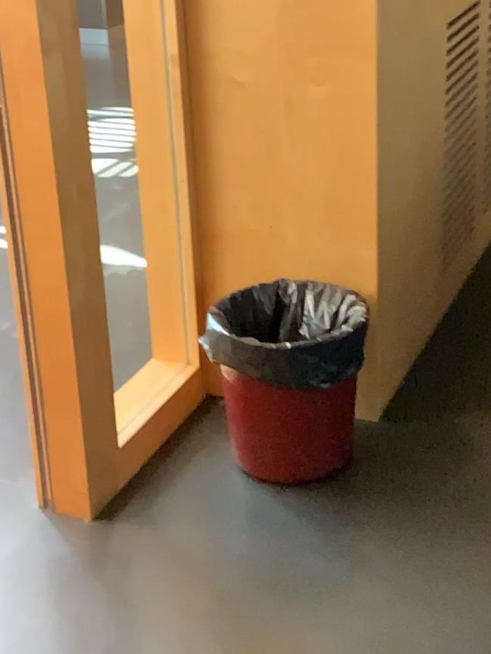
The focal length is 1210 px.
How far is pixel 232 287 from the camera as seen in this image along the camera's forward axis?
3033 mm

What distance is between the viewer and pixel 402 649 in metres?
2.27

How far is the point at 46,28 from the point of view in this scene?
7.54ft

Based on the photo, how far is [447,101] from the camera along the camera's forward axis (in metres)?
3.40

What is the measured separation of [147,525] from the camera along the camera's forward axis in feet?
8.80

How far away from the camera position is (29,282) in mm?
2537

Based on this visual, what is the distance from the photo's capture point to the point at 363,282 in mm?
2889

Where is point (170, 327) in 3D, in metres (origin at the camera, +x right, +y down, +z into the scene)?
(-0.19, 0.00, 3.17)

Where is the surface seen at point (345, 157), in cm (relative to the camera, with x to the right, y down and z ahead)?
(23, -40, 279)

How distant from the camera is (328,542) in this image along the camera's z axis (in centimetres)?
259

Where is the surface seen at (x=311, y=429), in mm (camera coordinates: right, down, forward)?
(152, 231, 2756)

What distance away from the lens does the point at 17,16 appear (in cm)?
227

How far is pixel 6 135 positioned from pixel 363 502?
43.7 inches
